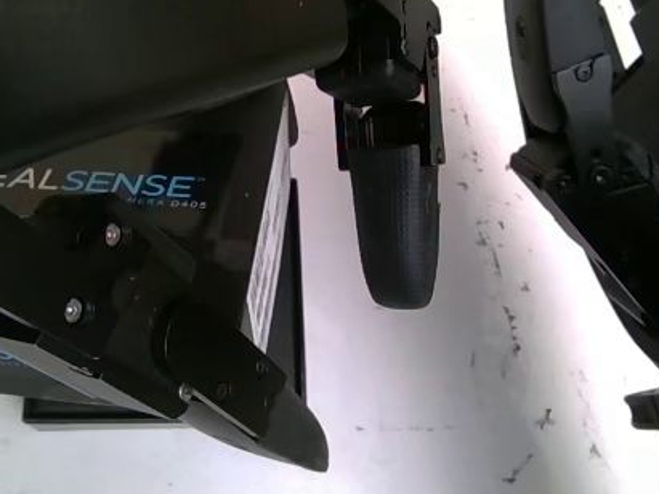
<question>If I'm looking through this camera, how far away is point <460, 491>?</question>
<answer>24.5 cm.</answer>
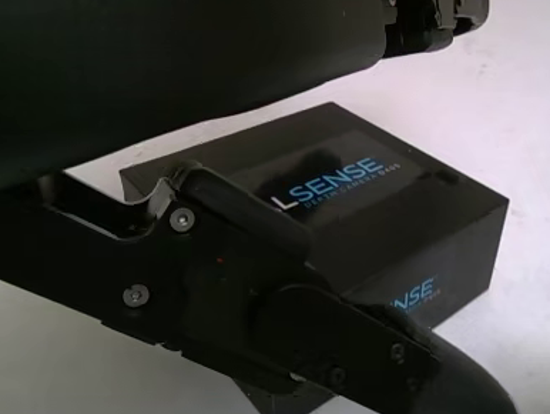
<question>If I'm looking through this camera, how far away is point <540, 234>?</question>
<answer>21.4 cm.</answer>
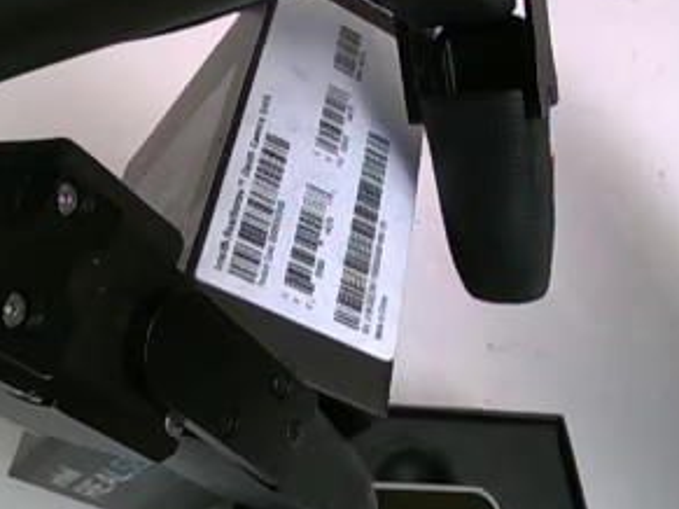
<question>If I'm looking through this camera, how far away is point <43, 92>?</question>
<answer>32.0 cm.</answer>
